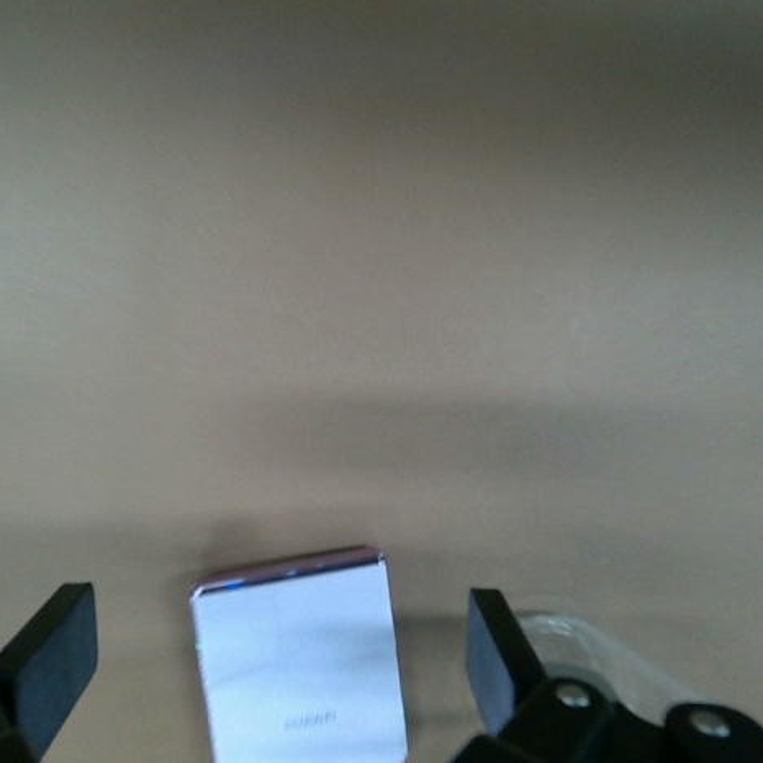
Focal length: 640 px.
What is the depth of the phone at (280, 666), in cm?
24.6
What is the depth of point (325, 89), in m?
0.25
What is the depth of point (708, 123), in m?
0.27
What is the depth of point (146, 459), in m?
0.25
